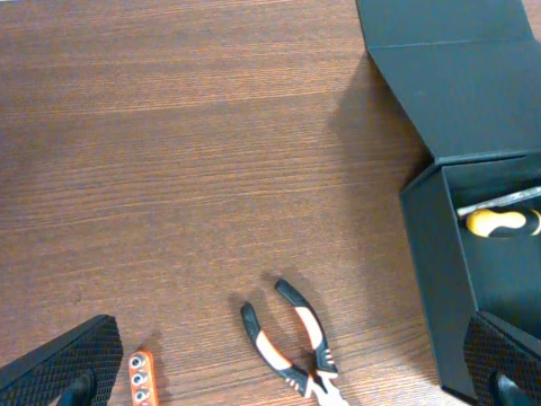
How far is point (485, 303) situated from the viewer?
0.326 meters

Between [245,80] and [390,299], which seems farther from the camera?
[245,80]

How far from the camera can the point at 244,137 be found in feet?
1.205

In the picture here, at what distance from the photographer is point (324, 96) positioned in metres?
0.381

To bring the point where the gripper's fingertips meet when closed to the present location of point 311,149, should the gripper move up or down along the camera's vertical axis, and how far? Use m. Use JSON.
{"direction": "up", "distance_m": 0.087}

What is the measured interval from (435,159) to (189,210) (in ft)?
0.720

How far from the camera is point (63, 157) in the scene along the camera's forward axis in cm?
36.0

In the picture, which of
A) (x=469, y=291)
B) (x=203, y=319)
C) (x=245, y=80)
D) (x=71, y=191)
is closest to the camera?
(x=469, y=291)

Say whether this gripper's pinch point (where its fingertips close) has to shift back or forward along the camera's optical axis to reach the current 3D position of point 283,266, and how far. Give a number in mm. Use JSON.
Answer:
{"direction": "forward", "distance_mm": 240}

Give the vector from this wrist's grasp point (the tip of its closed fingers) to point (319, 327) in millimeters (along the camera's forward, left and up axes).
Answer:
(211, -36, -71)

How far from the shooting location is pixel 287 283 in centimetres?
32.3

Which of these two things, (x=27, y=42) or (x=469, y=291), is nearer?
(x=469, y=291)

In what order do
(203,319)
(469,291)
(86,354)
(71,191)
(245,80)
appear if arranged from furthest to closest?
(245,80) > (71,191) > (203,319) > (469,291) > (86,354)

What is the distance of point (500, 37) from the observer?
15.92 inches

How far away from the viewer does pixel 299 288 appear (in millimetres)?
330

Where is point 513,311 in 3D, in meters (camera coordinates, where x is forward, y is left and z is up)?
(0.324, -0.227, -0.102)

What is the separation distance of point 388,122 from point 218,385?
0.973 ft

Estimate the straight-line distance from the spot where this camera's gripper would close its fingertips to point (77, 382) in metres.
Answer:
0.049

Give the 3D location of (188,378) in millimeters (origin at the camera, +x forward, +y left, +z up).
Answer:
(311, 68, -147)

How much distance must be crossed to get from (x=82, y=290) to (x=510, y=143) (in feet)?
1.260

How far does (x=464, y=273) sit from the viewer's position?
25.6 cm

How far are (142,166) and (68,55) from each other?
14.8 centimetres

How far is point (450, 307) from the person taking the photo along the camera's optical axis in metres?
0.278

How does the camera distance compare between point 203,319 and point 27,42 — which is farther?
point 27,42

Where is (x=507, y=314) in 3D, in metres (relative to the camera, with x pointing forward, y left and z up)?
(0.324, -0.221, -0.103)

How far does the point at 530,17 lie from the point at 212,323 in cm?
49.4

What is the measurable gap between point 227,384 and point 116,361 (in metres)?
0.239
